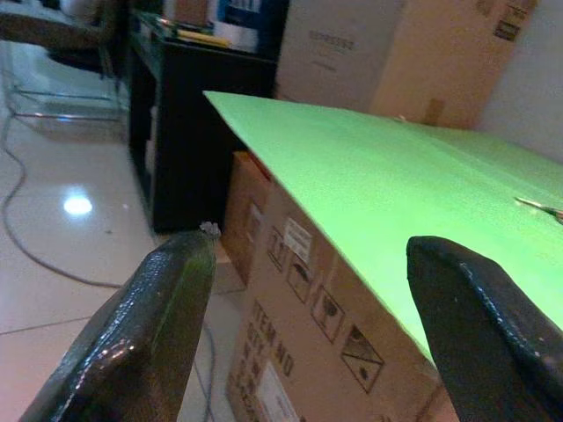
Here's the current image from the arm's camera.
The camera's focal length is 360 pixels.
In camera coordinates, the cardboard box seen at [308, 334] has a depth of 0.443m.
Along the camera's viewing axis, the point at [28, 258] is 0.866m out.
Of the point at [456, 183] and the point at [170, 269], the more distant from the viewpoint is the point at [456, 183].
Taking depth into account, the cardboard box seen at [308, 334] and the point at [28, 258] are 0.778m apart.
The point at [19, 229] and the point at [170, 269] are 1.098m apart.
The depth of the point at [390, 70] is 0.601m.
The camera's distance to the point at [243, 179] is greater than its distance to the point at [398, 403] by 0.625m.
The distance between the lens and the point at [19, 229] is 0.938m.
